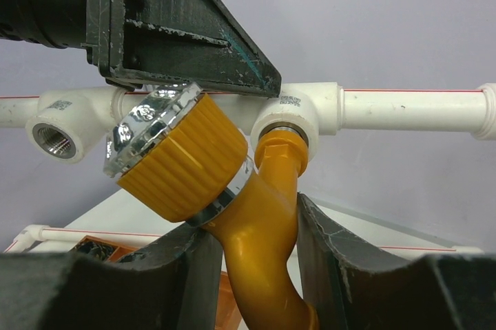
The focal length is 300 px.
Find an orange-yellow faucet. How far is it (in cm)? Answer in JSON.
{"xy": [178, 148], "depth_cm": 7.4}
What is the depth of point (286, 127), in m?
0.158
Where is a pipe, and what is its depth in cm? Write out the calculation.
Pixel: (389, 109)
Edges: (343, 110), (486, 111)
Apparent span = √((486 − 343)² + (111 − 110)²) = 143 px
Actual span ≈ 8.1 cm
Distance = focal length × actual span / apparent span = 300 × 8.1 / 143 = 17.0 cm
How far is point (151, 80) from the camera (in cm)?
14.6
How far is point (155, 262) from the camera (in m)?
0.066
